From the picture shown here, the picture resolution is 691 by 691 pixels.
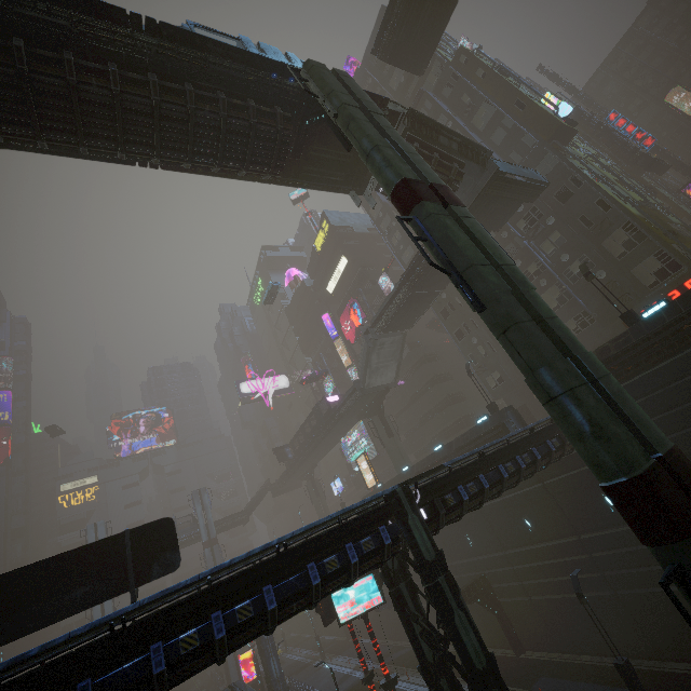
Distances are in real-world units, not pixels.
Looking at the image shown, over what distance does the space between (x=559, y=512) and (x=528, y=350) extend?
18.7 m

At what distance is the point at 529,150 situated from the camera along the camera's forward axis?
3025 centimetres

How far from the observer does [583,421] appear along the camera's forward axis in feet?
22.4

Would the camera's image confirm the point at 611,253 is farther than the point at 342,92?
Yes

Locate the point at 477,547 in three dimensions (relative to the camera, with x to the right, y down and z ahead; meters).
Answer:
(10.08, 15.44, 26.34)

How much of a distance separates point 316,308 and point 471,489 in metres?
53.4

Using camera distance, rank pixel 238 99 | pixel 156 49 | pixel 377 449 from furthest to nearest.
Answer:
pixel 377 449
pixel 238 99
pixel 156 49

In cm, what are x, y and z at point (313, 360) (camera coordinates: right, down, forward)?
(-651, 298, 7062)

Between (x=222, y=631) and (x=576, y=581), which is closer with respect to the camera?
(x=222, y=631)

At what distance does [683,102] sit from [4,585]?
302ft

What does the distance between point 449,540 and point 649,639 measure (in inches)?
514

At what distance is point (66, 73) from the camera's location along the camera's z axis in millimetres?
11969

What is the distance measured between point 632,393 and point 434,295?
18136 millimetres

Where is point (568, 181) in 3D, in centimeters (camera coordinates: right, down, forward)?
(1811, -1329, 2806)

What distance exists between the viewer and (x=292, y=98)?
1659 cm

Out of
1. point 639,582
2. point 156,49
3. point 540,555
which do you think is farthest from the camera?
point 540,555

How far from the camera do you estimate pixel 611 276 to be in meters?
25.2

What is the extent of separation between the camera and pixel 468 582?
25.4 m

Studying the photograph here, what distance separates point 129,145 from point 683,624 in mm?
33137

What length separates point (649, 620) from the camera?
17609mm

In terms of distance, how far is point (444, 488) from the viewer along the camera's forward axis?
1348 cm

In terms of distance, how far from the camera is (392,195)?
34.2 ft

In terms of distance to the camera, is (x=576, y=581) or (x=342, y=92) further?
(x=576, y=581)
